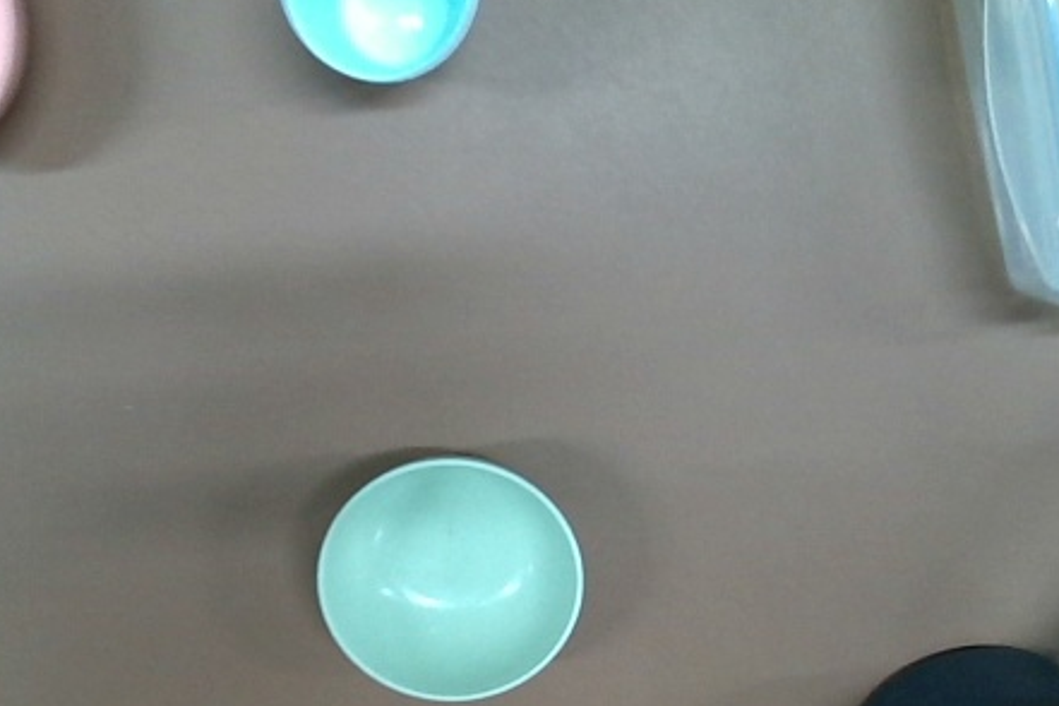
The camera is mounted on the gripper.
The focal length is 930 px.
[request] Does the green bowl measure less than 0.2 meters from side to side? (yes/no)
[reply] Yes.
